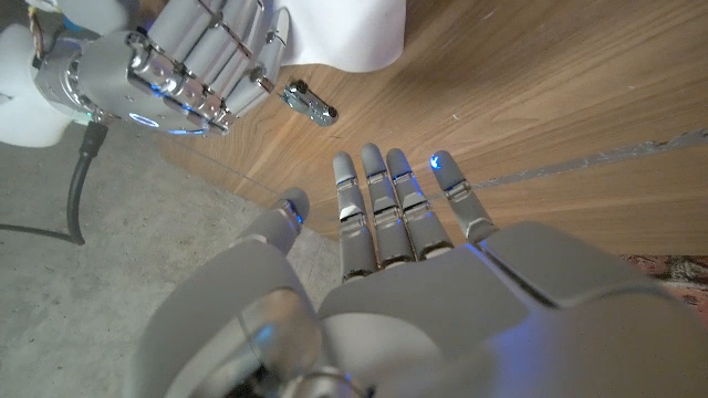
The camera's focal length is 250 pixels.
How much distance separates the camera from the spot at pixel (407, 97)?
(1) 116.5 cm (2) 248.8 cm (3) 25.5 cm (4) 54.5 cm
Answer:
(3) 25.5 cm
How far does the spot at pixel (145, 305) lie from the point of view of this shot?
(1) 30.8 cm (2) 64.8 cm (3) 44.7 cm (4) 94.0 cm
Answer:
(2) 64.8 cm
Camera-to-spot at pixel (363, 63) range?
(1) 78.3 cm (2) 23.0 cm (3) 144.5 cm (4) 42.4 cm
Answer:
(2) 23.0 cm
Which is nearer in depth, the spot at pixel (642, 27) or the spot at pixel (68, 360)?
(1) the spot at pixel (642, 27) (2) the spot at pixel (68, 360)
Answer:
(1) the spot at pixel (642, 27)
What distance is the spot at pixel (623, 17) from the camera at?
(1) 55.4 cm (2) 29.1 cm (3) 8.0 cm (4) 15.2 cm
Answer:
(4) 15.2 cm
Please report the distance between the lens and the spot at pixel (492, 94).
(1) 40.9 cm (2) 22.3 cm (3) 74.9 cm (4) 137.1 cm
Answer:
(2) 22.3 cm
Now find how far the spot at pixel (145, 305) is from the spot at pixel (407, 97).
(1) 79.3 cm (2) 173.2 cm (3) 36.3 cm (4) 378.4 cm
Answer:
(1) 79.3 cm
